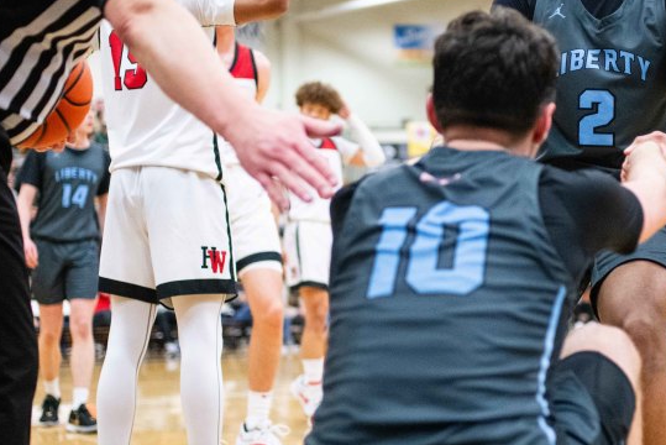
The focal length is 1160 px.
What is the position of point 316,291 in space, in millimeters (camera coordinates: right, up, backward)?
(-91, -410, -7005)

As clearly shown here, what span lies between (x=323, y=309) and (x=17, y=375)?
4810mm

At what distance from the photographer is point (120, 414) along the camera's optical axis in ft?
12.8

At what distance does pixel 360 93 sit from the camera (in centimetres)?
2573

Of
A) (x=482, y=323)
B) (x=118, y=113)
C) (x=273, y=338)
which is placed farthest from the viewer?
(x=273, y=338)

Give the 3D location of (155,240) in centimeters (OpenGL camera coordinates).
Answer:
(-58, -6, -391)

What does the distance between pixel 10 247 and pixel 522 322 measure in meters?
1.13

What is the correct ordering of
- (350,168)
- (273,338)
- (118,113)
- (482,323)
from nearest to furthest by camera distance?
1. (482,323)
2. (118,113)
3. (273,338)
4. (350,168)

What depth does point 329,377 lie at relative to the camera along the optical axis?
6.06ft

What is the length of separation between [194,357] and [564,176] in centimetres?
221

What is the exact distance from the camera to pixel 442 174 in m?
1.87

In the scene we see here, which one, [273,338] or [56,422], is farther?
[56,422]

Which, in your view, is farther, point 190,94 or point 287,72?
point 287,72

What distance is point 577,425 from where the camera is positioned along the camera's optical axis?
5.87ft

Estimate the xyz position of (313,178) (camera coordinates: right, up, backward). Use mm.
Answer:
(-28, 64, -1719)

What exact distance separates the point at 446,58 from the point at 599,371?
59cm

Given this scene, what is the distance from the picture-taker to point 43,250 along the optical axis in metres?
7.54

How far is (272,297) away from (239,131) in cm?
306

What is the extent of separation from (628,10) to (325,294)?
14.6ft

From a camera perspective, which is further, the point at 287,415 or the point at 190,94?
the point at 287,415

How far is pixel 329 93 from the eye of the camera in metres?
6.51

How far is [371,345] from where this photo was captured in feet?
5.75

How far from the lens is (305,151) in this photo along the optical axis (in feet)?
5.74
